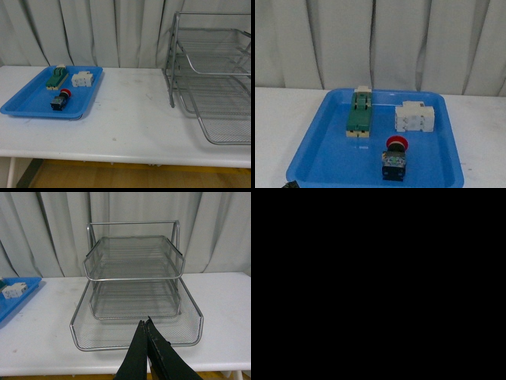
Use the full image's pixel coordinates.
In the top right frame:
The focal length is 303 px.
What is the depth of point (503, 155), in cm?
54.9
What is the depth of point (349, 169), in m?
0.503
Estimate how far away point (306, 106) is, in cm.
67.9
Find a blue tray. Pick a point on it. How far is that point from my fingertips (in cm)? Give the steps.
Where the fingertips would meet: pixel (417, 185), depth ≈ 10.2 cm
Blue tray: pixel (331, 171), depth ≈ 49.8 cm
Forward = object depth - fingertip depth = 49.8 - 10.2 = 39.6 cm
Right of the fingertips ≈ -10.6 cm
Down from the fingertips ≈ 6.1 cm
Distance = √(forward² + right² + down²) = √(39.6² + (-10.6)² + 6.1²) = 41.4 cm
